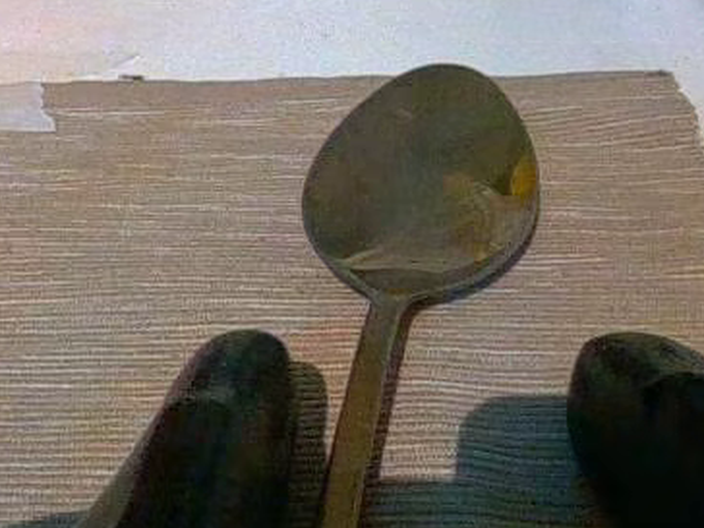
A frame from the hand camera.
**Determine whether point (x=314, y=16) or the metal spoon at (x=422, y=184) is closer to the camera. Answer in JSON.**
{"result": "metal spoon at (x=422, y=184)"}

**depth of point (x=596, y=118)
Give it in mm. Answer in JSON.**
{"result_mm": 163}

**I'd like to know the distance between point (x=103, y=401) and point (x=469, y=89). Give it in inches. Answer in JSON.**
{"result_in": 4}

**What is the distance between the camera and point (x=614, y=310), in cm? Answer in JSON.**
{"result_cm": 12}

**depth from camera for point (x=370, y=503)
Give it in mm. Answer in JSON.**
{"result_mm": 98}

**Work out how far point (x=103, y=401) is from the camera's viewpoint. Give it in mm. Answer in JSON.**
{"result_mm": 116}

